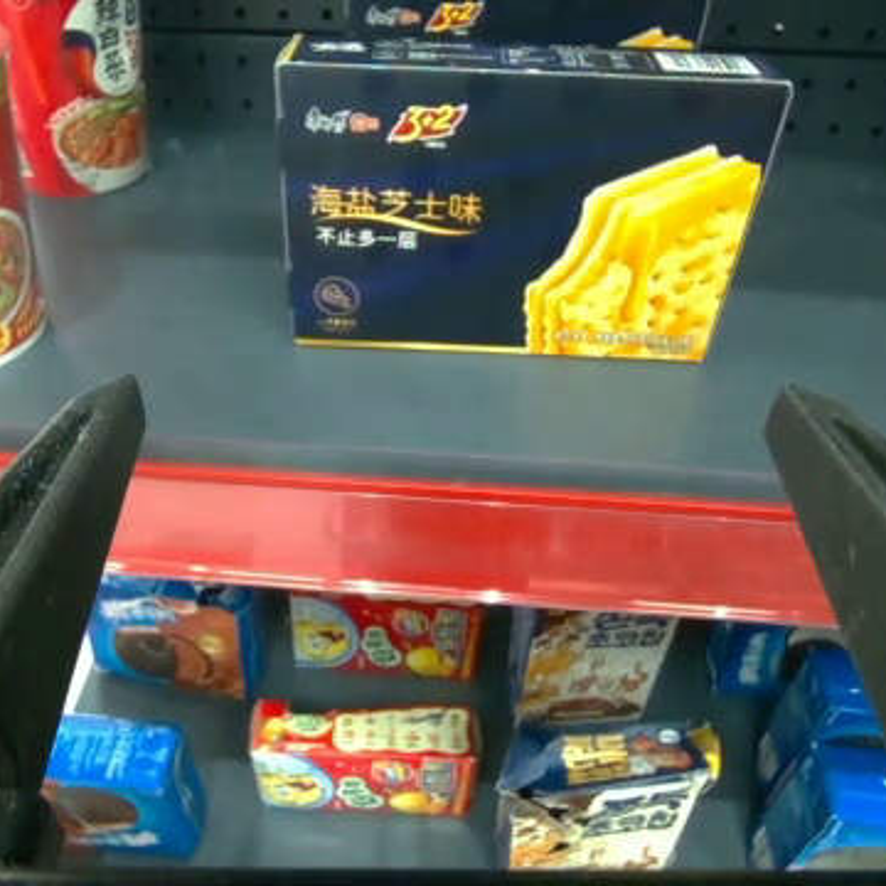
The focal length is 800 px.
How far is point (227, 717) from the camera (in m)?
0.589
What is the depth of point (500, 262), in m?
0.271
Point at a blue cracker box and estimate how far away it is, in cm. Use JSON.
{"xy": [126, 791], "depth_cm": 47.2}
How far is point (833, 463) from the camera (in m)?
0.113
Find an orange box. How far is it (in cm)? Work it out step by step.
Pixel: (382, 759)
Endpoints: (253, 753), (477, 762)
Span in pixels = √((477 − 253)² + (762 − 753)²) = 224 px
Physical span ≈ 14.1 cm
Depth = focal length × physical span / span in pixels = 800 × 14.1 / 224 = 50.4 cm
